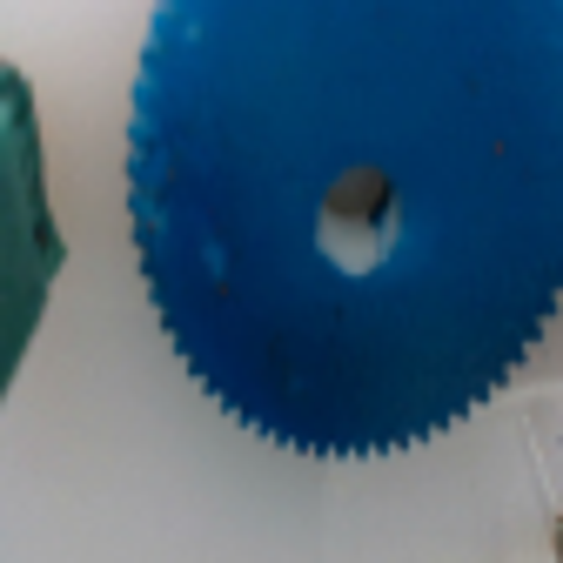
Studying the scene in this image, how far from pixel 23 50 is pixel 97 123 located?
75mm

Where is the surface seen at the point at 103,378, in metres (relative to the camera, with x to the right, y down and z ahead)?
(-0.139, 0.074, 0.371)

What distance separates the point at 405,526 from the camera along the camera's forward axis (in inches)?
15.19

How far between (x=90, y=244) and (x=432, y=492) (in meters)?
0.328

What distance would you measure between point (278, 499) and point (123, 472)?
0.130m

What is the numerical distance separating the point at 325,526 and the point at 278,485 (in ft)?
0.189

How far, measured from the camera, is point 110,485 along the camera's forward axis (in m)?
0.394

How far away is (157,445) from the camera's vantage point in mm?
381

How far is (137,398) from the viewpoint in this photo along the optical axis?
37.3cm

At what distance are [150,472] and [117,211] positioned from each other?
21.2 cm

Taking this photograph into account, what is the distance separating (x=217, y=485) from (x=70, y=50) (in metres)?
0.342

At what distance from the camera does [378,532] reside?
1.277 feet

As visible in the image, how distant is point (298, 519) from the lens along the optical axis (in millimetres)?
393

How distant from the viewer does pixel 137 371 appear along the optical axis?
0.368 meters

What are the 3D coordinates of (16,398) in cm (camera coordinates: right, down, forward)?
(-22.0, 9.5, 37.6)

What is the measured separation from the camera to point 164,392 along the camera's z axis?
1.215 ft

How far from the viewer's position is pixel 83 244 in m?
0.341

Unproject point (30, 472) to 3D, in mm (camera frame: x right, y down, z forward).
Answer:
(-221, 165, 393)
